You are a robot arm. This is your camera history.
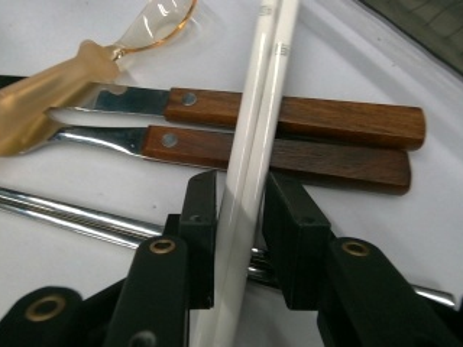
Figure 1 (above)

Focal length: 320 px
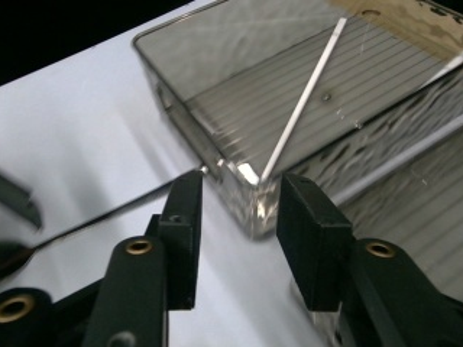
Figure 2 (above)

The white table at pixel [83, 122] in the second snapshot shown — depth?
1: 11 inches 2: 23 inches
1: 11 inches

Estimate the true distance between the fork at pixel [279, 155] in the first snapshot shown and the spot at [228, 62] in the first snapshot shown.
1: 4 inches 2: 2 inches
2: 2 inches

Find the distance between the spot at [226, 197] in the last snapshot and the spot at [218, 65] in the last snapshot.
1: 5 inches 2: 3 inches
1: 5 inches

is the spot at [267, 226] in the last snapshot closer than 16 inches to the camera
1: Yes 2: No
1: Yes

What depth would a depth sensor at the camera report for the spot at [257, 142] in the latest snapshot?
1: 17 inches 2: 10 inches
2: 10 inches

